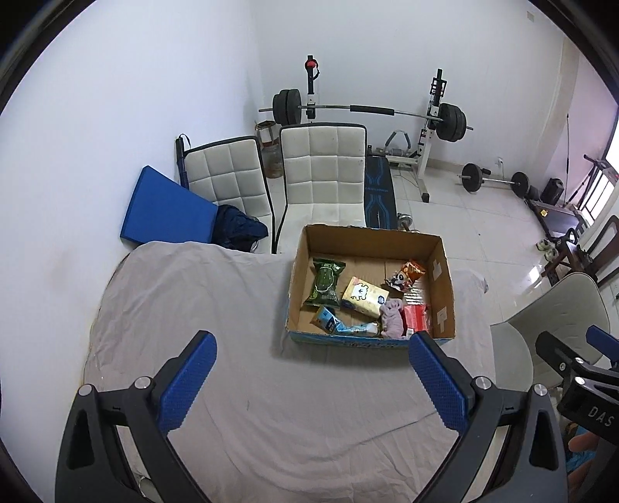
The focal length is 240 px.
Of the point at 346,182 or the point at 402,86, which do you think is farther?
the point at 402,86

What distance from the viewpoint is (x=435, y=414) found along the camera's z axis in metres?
0.387

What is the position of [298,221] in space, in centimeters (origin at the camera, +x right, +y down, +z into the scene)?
(-5.9, -19.7, 116.1)

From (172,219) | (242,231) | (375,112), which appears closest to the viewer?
(172,219)

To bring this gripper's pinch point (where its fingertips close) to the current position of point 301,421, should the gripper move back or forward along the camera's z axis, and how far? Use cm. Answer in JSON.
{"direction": "forward", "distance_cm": 27.8}

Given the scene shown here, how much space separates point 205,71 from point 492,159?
2.696 metres

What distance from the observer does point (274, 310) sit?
55.9 cm

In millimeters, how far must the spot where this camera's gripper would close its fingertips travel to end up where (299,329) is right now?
414

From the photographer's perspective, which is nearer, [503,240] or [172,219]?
[172,219]

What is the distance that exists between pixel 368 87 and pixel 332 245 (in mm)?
1752

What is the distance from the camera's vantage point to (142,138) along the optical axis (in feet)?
2.168

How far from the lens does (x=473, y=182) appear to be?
1.794 meters

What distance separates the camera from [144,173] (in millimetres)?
693

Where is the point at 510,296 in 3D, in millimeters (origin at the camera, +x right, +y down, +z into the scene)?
(1435, 251, 1248)

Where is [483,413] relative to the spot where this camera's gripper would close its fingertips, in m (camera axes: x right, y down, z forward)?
(0.055, 0.014, -0.081)

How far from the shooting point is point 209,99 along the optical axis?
103.9 cm

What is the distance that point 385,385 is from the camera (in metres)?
0.441

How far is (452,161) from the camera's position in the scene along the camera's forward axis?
6.574 feet

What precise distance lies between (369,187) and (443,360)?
1738 millimetres

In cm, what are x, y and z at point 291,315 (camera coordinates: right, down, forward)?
(-3.7, 10.8, 47.1)

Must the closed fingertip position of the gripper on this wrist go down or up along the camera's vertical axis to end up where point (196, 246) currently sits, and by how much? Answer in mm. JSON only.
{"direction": "up", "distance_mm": 81}

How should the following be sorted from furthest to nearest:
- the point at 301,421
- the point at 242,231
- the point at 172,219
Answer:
1. the point at 242,231
2. the point at 172,219
3. the point at 301,421

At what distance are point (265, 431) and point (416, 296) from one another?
472mm

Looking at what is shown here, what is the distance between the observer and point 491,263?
1.419 metres

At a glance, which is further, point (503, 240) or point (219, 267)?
point (503, 240)

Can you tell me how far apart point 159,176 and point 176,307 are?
0.554 meters

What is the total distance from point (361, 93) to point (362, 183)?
3.797ft
